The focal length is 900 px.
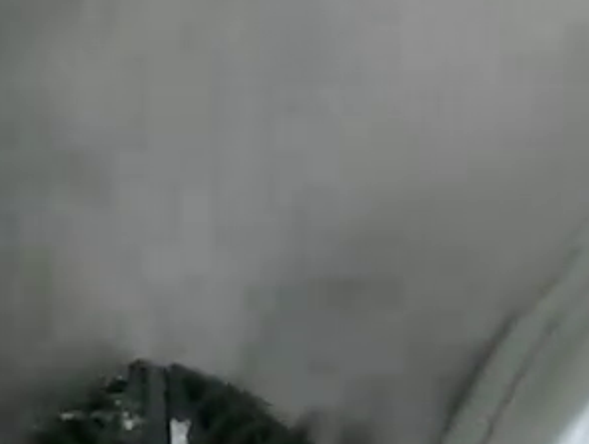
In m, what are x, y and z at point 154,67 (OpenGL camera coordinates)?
(-0.022, 0.024, -0.141)

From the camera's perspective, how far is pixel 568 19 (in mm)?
133

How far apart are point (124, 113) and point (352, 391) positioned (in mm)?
58

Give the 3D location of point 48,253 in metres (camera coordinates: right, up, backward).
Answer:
(-0.040, -0.005, -0.147)

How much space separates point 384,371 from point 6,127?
72mm

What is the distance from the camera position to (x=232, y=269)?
0.483 feet

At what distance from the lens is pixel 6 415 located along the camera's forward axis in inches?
5.91

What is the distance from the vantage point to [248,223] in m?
0.146

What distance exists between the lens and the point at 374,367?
14.8cm

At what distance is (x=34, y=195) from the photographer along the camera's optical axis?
14.5 cm

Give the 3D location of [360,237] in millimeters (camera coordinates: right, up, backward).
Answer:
(10, -2, -144)

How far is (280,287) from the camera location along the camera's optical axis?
14.7cm

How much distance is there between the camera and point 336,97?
0.458ft

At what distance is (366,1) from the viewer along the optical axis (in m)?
0.136

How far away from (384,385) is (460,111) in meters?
0.045

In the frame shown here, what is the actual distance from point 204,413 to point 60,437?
2.0cm
